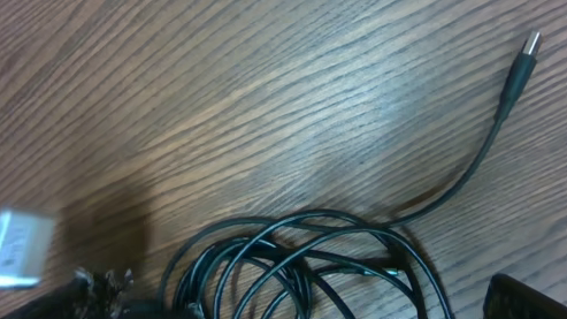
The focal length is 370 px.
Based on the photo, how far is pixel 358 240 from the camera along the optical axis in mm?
246

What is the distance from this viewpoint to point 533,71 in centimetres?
20.9

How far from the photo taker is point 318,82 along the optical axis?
0.24m

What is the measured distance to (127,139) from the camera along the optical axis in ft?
0.94

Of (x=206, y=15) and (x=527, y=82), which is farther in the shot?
(x=206, y=15)

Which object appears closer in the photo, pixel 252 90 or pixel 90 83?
pixel 252 90

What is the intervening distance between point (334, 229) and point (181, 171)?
11.9 cm

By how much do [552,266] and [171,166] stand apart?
0.26m

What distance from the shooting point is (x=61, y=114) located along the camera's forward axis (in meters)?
0.30

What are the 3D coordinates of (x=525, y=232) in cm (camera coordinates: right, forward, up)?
(14.7, 21.8, -4.4)

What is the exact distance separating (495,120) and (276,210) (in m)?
0.15

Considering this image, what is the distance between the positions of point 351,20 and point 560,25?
121 millimetres

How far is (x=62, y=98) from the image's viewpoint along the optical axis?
11.79 inches

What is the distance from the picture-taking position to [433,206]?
230mm

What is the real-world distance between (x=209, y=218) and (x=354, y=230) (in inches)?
4.14

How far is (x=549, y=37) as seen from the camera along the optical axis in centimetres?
20.5

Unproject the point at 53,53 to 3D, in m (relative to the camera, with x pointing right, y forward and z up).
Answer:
(-0.179, 0.298, 0.083)

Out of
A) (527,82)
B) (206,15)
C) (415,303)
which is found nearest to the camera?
(527,82)

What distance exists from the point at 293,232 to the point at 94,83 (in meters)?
0.19

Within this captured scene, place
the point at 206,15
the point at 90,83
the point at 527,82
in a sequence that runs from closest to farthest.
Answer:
the point at 527,82 < the point at 206,15 < the point at 90,83

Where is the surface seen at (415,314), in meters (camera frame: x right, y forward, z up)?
(0.087, 0.240, -0.102)

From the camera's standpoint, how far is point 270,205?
0.26 meters

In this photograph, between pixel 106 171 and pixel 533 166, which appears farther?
pixel 106 171
